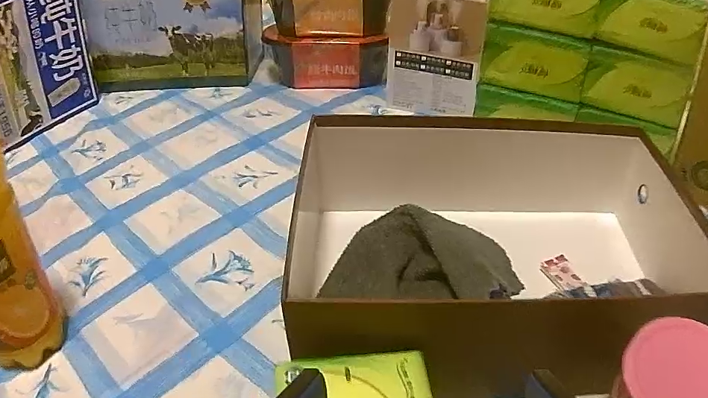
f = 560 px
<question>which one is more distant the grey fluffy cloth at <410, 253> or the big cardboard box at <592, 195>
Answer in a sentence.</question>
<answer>Between the big cardboard box at <592, 195> and the grey fluffy cloth at <410, 253>, the one that lies farther from the camera is the big cardboard box.</answer>
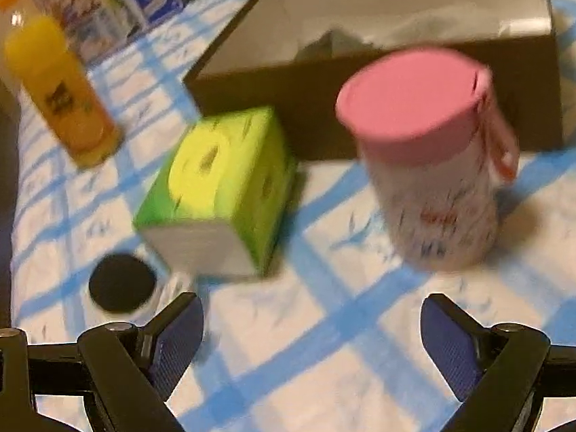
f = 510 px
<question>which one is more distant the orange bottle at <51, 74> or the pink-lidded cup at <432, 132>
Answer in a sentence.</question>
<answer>Between the pink-lidded cup at <432, 132> and the orange bottle at <51, 74>, the one that lies farther from the camera is the orange bottle.</answer>
